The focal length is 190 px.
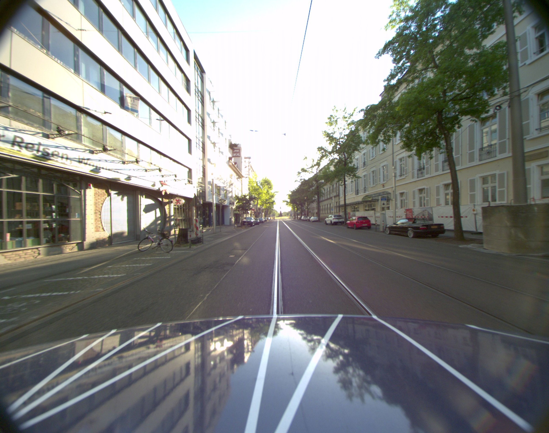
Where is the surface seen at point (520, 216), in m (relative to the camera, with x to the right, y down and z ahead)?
(8.94, -0.09, 7.03)

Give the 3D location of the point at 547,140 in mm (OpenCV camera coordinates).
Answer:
(13972, -4038, 9919)

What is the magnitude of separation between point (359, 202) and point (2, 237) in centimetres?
3129

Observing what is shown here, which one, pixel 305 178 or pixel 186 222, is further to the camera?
pixel 305 178

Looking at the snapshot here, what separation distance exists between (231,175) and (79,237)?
97.1 ft

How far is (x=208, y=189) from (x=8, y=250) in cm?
1896

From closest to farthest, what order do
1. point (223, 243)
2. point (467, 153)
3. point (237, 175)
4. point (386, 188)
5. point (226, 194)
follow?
point (223, 243), point (467, 153), point (386, 188), point (226, 194), point (237, 175)

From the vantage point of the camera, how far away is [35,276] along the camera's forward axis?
5802 mm

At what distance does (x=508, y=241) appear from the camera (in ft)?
24.2

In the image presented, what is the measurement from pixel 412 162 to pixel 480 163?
7046 mm

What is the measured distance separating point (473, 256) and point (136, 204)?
711 inches

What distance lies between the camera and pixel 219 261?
7508 millimetres

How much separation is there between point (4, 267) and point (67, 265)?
6.06 feet

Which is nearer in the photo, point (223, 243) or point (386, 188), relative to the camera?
point (223, 243)

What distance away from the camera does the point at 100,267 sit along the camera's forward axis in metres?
6.85

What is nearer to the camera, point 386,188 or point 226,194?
point 386,188

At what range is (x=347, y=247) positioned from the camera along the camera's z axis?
31.4 ft

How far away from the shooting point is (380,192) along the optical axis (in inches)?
1044

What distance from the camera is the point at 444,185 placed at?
16293 mm

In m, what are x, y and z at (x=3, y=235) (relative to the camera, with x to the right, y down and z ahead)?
(-9.42, 0.59, 6.67)

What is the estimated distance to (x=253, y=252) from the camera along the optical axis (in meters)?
8.97

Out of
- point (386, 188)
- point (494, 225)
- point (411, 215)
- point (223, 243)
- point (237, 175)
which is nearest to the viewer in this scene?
point (494, 225)

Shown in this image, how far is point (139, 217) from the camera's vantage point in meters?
13.1
